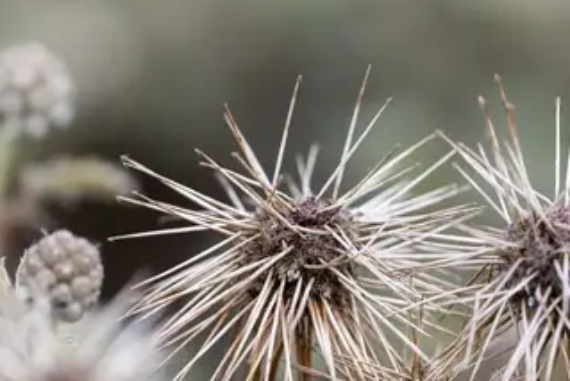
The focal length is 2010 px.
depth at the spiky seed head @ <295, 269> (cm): 17.9
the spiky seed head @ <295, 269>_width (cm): 2.9
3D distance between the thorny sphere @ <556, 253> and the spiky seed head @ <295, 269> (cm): 2.4
